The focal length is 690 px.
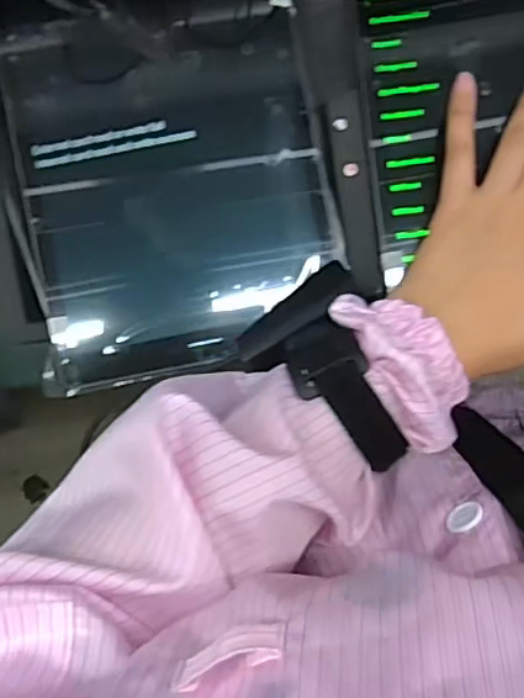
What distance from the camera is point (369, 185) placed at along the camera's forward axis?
38.5cm

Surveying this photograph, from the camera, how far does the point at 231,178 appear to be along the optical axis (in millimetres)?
397

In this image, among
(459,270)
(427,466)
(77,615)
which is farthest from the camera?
(427,466)

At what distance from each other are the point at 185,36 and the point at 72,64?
6.5 cm

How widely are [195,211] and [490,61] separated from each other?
18.7 cm

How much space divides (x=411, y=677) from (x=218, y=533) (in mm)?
115

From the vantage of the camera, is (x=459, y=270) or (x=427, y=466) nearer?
(x=459, y=270)

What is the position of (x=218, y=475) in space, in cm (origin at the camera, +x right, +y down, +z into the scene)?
(-1.6, 5.0, 27.9)

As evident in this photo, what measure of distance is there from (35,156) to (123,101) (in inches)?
2.33

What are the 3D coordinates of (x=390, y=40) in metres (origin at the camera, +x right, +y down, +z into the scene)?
(0.073, -0.175, 0.384)

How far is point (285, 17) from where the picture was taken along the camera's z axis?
1.276 ft

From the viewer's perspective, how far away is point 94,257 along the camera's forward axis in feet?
1.333

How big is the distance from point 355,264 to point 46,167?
18.3 centimetres

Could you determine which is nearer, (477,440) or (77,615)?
(77,615)

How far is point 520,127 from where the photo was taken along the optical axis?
33.9cm

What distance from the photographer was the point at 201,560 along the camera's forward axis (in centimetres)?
26.8

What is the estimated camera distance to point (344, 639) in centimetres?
19.3

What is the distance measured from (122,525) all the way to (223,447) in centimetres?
5.4

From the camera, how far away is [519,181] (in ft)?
1.084

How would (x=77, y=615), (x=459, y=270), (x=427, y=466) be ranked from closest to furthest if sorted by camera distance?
(x=77, y=615), (x=459, y=270), (x=427, y=466)

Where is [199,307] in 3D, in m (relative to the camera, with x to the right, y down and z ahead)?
(-0.035, -0.024, 0.404)

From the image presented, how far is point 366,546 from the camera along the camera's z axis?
328 millimetres

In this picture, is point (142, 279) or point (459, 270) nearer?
point (459, 270)
